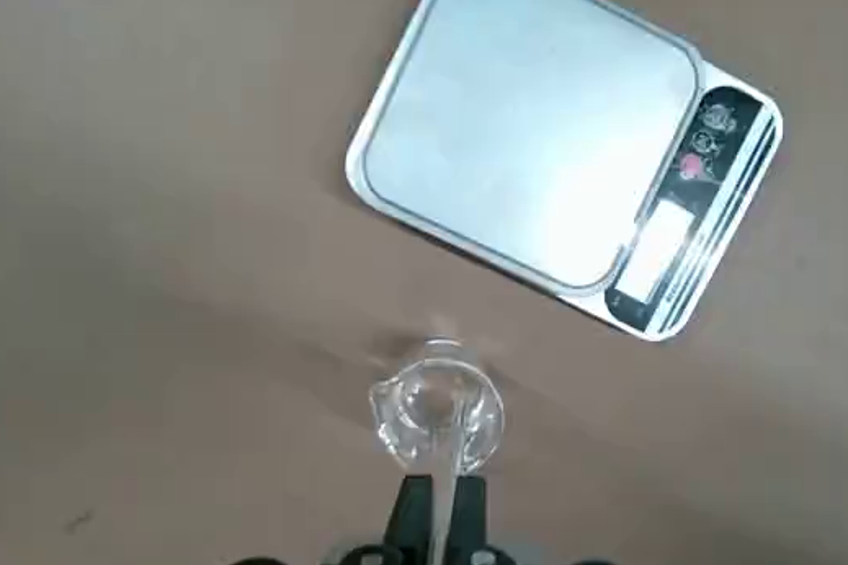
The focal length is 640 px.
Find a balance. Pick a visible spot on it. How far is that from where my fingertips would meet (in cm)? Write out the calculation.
Where the fingertips would meet: at (446, 510), depth ≈ 15.6 cm
Balance: at (530, 180), depth ≈ 32.3 cm
Forward = object depth − fingertip depth = 32.3 − 15.6 = 16.7 cm
Right of the fingertips ≈ 3.4 cm
Down from the fingertips ≈ -11.4 cm
Total distance = √(forward² + right² + down²) = √(16.7² + 3.4² + (-11.4)²) = 20.5 cm
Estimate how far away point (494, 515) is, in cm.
37.7
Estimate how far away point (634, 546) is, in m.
0.384
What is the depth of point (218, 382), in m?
0.360
